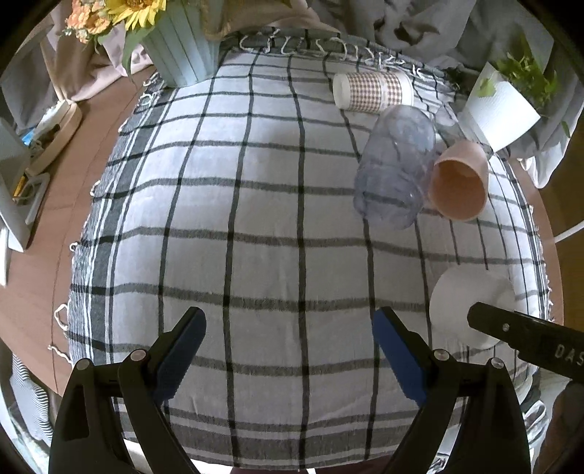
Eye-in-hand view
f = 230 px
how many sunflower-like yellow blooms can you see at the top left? there's one big yellow bloom.
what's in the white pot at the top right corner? it's a green leafy plant.
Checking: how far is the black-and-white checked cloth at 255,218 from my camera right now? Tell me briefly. The camera is 0.193 m from the black-and-white checked cloth at 255,218.
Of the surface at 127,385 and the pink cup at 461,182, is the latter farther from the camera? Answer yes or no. yes
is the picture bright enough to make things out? yes, it's well lit
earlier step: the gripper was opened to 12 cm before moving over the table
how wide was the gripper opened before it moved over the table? it was opened to 12 cm.
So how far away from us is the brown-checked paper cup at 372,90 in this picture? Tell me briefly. Maybe 0.209 m.
